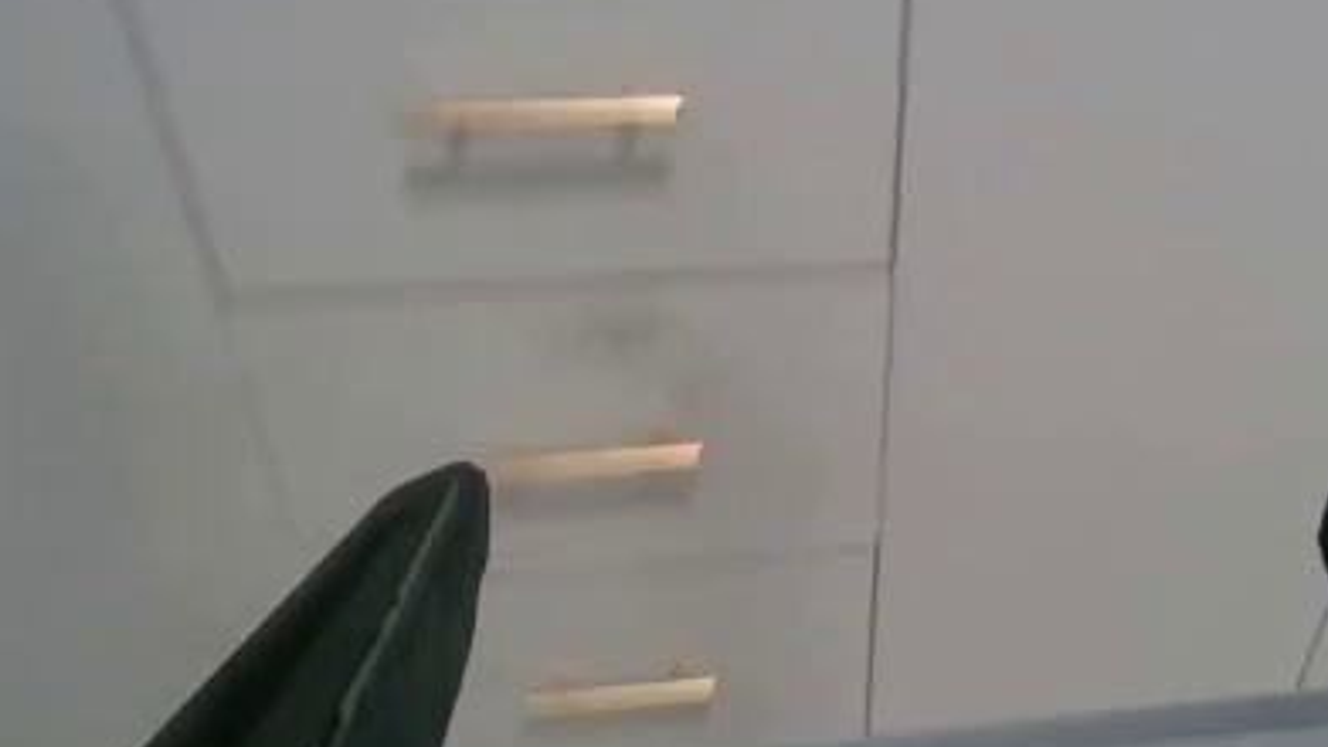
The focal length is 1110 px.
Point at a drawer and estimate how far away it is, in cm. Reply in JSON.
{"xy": [320, 25], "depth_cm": 54.2}
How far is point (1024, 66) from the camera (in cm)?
60.9
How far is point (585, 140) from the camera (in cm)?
59.7
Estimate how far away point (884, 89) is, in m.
0.605
